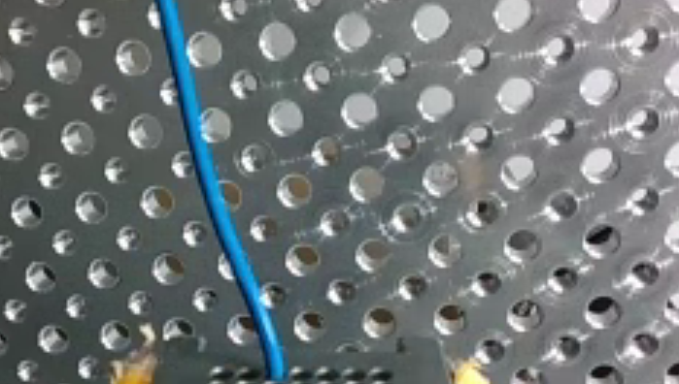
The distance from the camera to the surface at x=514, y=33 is 0.23 metres.
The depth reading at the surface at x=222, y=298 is 0.25 metres.
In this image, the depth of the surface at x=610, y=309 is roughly 0.24 metres.
